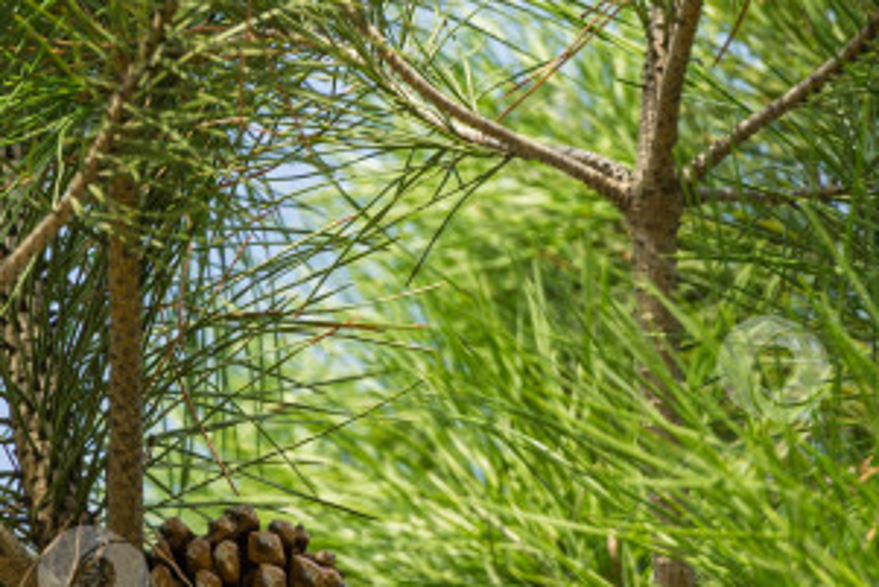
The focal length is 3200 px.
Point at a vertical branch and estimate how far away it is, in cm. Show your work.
Position in the image: (124, 363)
Endpoints: (124, 167), (129, 541)
Apparent span = sqrt((129 - 124)**2 + (541 - 167)**2) = 374 px
Physical span ~ 14.4 cm
Distance = focal length * physical span / apparent span = 3200 * 14.4 / 374 = 123.2 cm
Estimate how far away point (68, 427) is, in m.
1.32
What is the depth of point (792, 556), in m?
1.07
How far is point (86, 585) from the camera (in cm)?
126.4
